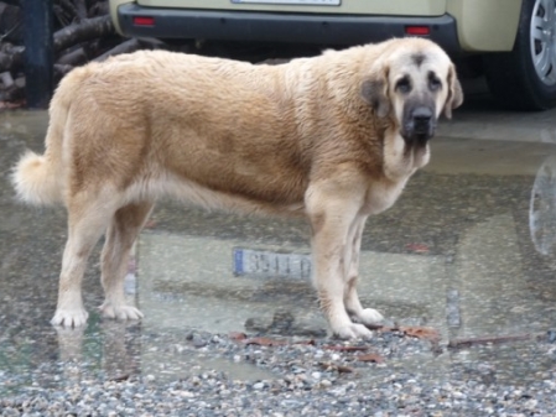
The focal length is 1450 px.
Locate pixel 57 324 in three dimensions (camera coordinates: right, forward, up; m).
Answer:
(-0.89, 5.88, -0.47)

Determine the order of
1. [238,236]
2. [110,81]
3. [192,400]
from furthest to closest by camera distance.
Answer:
[238,236]
[110,81]
[192,400]

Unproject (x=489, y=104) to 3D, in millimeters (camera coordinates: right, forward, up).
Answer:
(1476, 10102, 725)

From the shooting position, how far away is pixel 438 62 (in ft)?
18.3

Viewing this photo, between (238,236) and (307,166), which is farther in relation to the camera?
(238,236)

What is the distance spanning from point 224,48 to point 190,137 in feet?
18.4

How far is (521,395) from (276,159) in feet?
4.93

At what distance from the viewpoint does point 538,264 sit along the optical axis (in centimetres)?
650

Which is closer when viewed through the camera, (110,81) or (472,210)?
(110,81)

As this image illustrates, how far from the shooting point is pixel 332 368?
525 cm

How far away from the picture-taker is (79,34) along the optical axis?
11099 millimetres

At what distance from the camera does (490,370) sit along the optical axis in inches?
204

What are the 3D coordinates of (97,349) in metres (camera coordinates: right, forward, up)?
(-0.69, 5.60, -0.54)

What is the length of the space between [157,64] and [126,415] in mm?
1690

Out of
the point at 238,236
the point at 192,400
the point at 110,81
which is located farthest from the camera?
the point at 238,236

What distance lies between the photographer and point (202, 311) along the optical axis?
6.01 metres

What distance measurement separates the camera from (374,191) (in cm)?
578

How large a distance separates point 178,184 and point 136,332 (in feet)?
2.06

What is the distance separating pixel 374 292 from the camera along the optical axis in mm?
6258

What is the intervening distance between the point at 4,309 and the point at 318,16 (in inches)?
145

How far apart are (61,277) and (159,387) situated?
105cm

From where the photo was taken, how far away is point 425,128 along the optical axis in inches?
217
